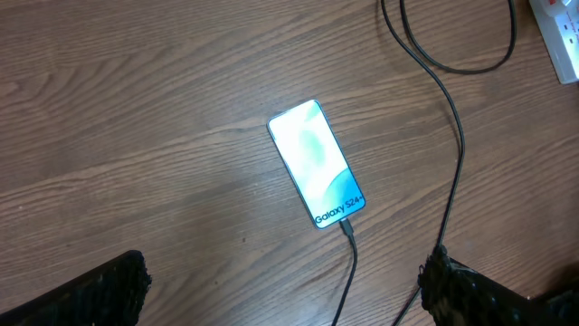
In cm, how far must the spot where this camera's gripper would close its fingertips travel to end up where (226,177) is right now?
29.1

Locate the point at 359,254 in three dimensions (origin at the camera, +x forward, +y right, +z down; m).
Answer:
(0.394, 0.093, 0.122)

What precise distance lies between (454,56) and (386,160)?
19.3 centimetres

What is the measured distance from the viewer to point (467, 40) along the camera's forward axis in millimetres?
439

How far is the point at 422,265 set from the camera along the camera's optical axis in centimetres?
40.6

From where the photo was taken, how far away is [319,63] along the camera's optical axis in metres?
0.402

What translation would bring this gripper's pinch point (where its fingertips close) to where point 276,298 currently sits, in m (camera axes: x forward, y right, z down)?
(0.279, -0.017, 0.138)

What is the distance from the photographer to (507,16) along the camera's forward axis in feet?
1.484

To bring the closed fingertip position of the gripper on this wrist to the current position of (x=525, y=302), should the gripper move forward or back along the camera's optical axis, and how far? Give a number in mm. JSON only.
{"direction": "back", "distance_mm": 32}

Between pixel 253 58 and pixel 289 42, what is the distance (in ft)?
0.180

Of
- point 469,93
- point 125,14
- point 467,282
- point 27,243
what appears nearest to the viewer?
point 467,282

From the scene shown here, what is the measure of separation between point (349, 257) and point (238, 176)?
7.18 inches

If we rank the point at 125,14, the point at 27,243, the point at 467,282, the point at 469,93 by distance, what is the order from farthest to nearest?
the point at 469,93
the point at 125,14
the point at 27,243
the point at 467,282

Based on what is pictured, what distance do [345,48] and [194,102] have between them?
21.9cm

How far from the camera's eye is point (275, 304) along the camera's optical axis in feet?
1.224

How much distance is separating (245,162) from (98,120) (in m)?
0.186

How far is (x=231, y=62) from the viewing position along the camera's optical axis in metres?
0.385

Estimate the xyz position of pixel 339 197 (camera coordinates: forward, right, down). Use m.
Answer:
(0.386, 0.065, 0.045)

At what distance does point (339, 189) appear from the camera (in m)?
0.386

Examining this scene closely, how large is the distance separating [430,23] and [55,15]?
50.2cm

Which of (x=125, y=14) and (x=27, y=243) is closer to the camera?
(x=27, y=243)

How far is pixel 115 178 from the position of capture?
35.5cm

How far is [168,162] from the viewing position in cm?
36.5

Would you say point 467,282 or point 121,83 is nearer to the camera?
point 467,282

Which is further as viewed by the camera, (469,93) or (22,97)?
(469,93)

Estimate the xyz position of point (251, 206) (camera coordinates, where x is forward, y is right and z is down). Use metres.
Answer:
(0.377, -0.049, 0.055)

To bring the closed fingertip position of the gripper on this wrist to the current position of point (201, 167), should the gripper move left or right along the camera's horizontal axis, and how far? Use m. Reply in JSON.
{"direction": "left", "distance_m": 0.111}
